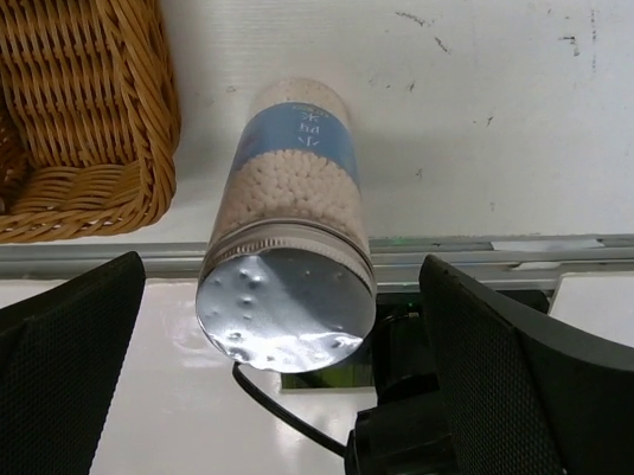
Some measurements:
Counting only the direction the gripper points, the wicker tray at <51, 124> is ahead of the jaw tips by 12.1 cm.
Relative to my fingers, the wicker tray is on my left.
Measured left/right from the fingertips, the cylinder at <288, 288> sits 0.3 cm to the right.
